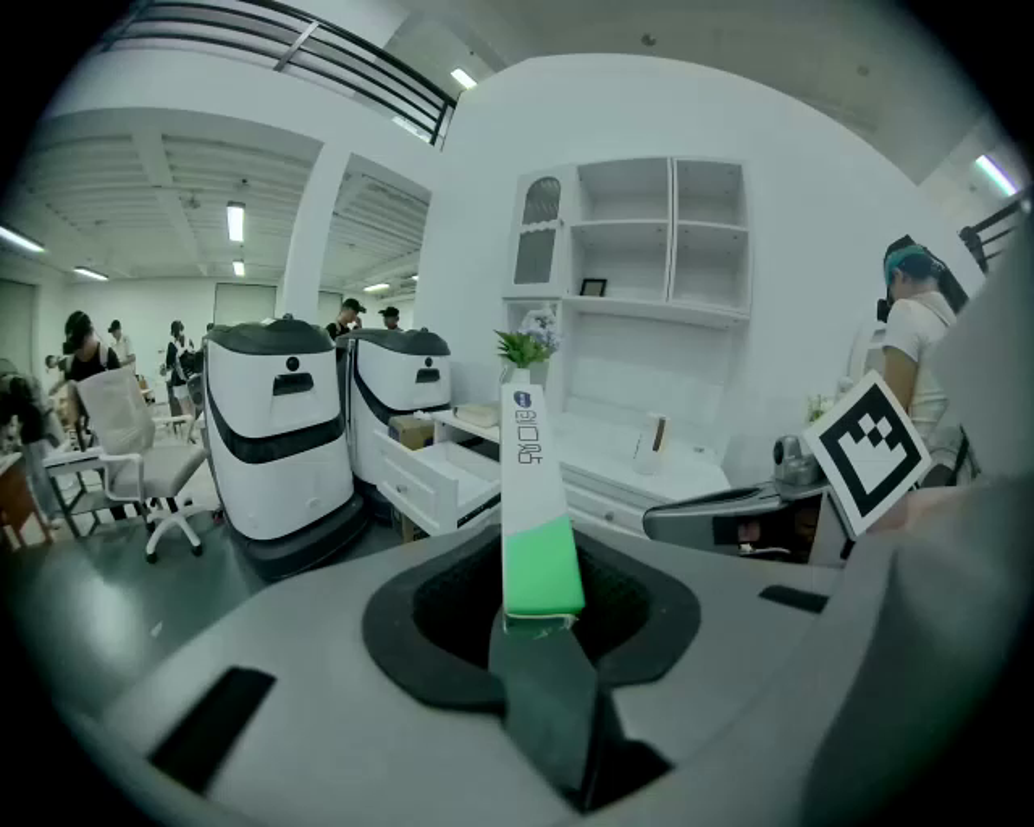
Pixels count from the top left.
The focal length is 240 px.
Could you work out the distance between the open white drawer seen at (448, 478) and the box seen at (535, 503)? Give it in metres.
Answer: Estimated: 0.461 m.
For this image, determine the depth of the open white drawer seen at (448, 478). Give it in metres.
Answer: Roughly 0.516 m.
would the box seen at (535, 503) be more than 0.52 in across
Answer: yep
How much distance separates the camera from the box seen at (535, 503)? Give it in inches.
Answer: Depth: 3.9 in.
